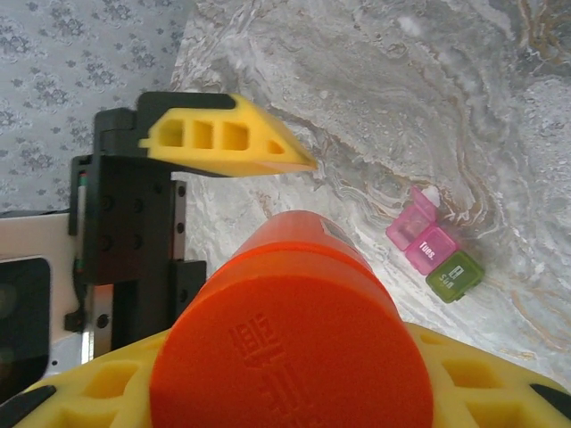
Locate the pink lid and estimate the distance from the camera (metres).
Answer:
(412, 218), 0.327 metres

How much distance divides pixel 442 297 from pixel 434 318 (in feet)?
0.120

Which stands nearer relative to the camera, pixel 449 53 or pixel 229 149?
pixel 229 149

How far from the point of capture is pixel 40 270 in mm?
111

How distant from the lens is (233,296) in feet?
0.196

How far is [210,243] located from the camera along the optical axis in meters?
0.534

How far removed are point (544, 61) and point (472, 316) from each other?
22.0 cm

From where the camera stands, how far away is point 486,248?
0.978 ft

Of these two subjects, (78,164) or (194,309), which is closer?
(194,309)

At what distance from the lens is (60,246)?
140mm

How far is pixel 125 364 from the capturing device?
71mm

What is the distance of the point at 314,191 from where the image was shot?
418 millimetres

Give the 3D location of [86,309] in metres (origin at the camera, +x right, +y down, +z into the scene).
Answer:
(-0.083, 0.040, 0.143)

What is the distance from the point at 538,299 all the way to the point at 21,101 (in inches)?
28.80

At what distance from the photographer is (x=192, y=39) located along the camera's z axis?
611 millimetres

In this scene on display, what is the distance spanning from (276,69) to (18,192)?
0.495 m

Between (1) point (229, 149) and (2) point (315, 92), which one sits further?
(2) point (315, 92)

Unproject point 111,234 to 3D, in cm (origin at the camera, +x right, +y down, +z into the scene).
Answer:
(-7.2, 0.8, 14.3)
